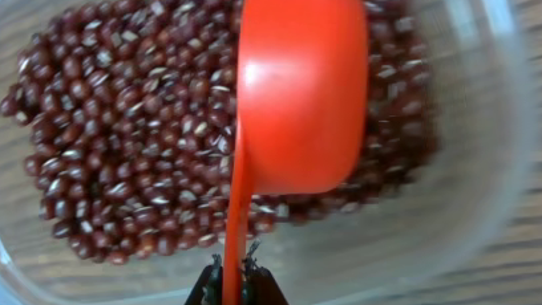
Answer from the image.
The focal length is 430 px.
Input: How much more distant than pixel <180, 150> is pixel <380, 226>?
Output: 3.2 cm.
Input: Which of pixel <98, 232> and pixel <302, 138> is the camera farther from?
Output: Pixel <98, 232>.
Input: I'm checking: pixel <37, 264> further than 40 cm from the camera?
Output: No.
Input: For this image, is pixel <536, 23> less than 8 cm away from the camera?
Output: No.
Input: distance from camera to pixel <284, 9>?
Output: 9.6 cm.
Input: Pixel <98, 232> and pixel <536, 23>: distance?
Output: 17.4 cm.
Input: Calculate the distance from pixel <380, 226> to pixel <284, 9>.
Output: 10.7 cm.
